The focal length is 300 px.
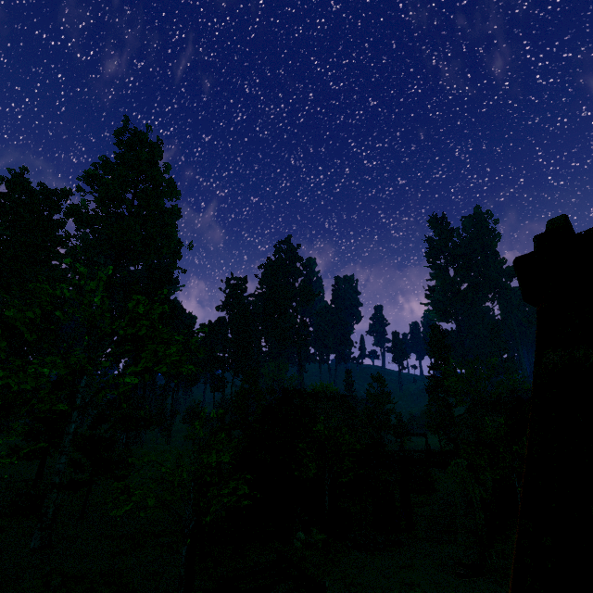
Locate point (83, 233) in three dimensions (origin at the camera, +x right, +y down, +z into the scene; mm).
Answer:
(-45541, -13395, 63500)

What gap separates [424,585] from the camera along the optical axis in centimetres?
1105

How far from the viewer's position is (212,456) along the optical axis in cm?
874

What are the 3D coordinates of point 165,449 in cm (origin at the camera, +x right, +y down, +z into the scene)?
(-1795, 2099, 4059)

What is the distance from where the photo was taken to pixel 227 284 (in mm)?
75000

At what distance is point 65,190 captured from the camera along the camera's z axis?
4778cm

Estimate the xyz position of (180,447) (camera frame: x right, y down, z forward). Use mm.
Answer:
(-19217, 24883, 49000)

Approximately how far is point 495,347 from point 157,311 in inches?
3428

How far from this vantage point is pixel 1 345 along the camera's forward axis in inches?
569

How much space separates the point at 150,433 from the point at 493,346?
8708 centimetres

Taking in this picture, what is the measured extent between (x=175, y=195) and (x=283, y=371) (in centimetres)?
4550

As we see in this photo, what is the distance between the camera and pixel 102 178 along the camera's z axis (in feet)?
153

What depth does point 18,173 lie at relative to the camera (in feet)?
146

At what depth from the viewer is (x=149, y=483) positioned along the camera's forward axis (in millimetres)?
26891

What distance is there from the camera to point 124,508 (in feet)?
26.0
